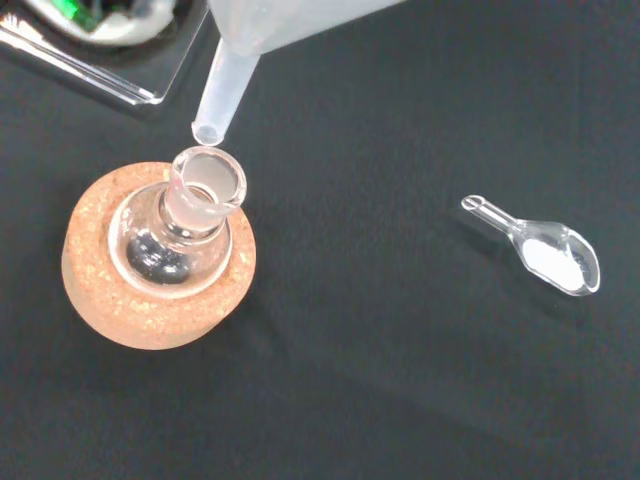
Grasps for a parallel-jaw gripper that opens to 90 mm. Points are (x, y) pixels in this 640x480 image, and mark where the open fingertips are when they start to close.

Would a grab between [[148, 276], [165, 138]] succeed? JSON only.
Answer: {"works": true}

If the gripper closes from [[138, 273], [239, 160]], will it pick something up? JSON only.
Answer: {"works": true}

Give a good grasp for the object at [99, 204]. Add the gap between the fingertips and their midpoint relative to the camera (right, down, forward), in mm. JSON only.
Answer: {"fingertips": [[101, 159], [275, 251]], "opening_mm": 74, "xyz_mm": [-51, -13, 237]}

